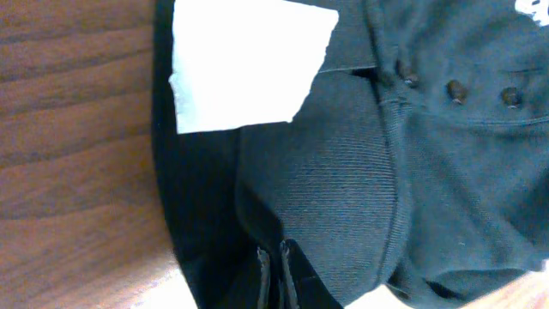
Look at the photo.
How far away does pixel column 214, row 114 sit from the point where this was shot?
9.9 cm

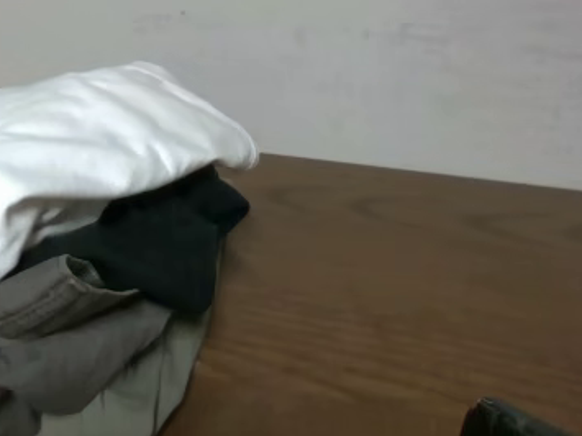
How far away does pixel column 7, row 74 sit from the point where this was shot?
59.4 cm

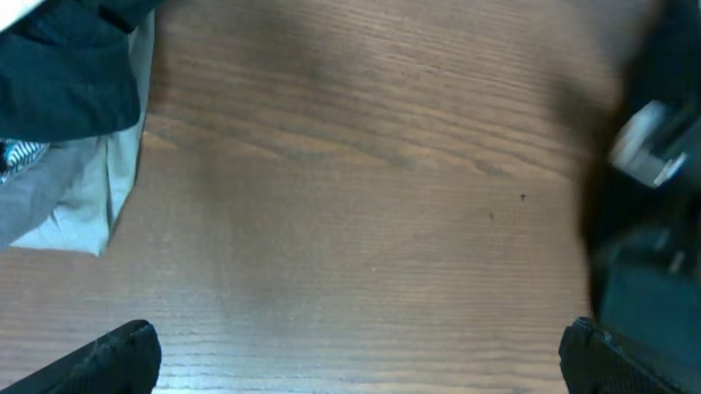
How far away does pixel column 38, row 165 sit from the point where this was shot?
23.0 cm

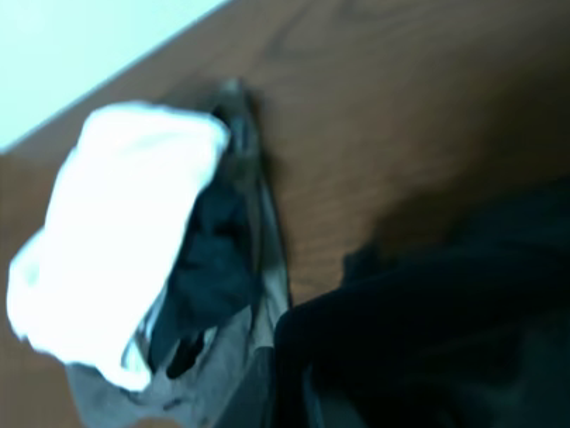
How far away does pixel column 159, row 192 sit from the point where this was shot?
34.8 cm

